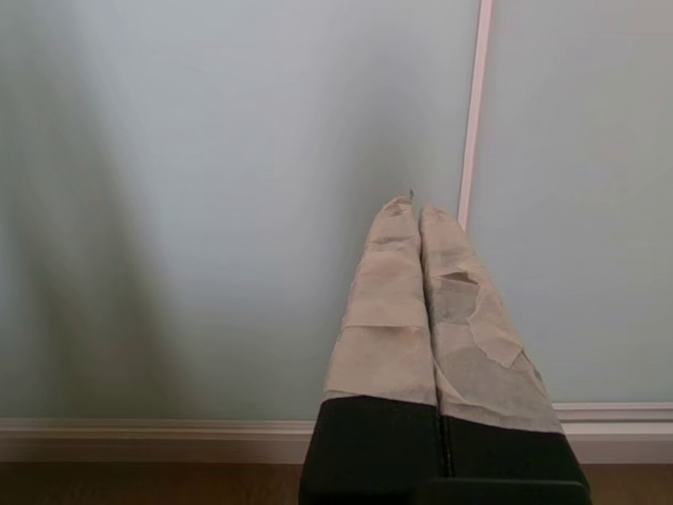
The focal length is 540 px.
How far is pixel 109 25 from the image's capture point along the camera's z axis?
1.902 feet

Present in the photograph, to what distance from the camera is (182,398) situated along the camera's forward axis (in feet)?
2.829

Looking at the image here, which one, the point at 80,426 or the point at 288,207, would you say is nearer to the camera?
the point at 288,207

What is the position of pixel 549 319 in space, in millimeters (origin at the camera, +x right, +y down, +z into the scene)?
(304, 95, 747)

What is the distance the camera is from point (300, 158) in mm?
645

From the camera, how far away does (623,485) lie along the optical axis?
86.9 centimetres

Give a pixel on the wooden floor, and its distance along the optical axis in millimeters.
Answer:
(81, 488), 898 millimeters

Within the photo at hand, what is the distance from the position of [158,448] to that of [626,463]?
0.795 m

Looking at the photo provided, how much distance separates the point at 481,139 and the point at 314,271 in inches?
10.83

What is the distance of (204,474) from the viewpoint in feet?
2.966

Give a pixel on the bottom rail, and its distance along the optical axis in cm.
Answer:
(246, 430), 89.2 cm

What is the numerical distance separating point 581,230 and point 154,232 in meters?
0.548

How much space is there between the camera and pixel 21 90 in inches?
24.39

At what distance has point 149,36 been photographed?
0.584m

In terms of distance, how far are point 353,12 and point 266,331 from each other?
17.57 inches

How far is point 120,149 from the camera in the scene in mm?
651

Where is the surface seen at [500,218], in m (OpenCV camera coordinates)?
(0.209, -0.042, 0.669)

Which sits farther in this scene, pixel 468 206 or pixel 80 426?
pixel 80 426

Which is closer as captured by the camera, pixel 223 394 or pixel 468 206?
pixel 468 206
